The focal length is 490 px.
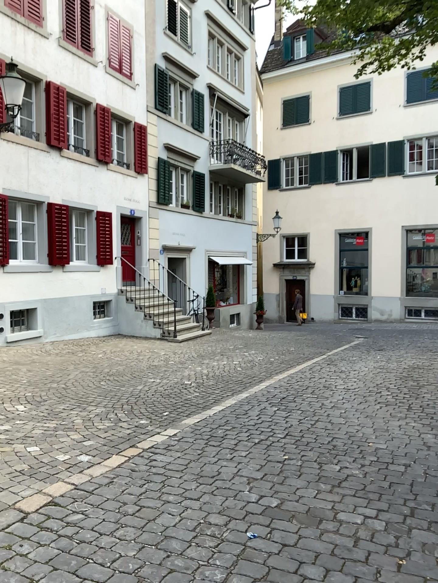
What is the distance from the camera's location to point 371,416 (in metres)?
4.93

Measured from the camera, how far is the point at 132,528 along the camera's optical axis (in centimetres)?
274

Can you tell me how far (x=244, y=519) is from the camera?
2.84 metres

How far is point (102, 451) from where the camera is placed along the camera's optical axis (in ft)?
12.9

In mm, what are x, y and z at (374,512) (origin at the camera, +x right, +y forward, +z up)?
(930, 2928, -1344)

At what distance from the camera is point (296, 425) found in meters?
4.66

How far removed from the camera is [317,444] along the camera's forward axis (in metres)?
4.15

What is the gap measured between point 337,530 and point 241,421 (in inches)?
84.0

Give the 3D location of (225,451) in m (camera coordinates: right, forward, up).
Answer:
(0.05, 3.98, -1.32)

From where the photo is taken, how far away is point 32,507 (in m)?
2.95

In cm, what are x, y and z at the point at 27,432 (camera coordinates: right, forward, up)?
(-170, 428, -126)

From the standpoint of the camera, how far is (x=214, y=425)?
4.66 m

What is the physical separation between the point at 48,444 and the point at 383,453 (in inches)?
108

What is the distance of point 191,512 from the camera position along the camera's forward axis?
2.92m
